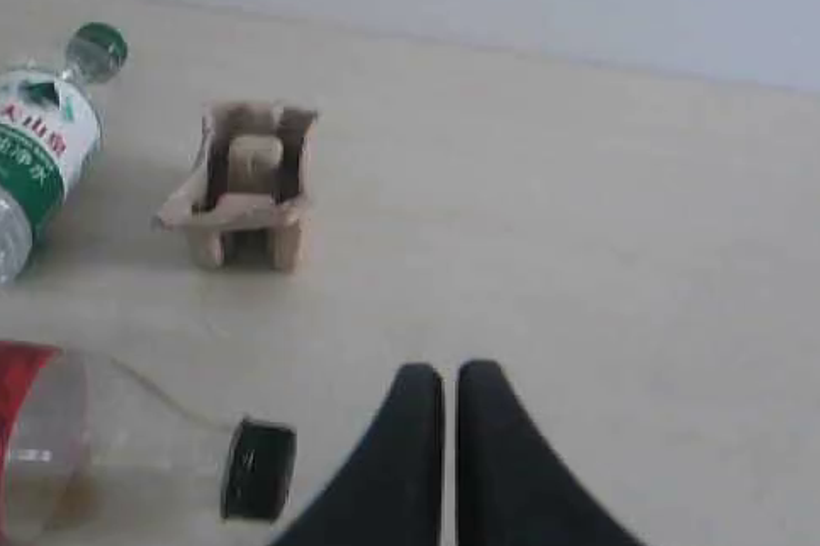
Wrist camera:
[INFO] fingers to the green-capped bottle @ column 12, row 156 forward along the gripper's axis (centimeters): 26.2
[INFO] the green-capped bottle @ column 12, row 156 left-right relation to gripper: left
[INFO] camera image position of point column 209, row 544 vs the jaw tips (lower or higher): lower
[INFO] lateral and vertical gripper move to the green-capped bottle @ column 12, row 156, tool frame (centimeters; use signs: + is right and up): (-19.6, -4.3)
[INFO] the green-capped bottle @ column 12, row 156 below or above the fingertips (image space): above
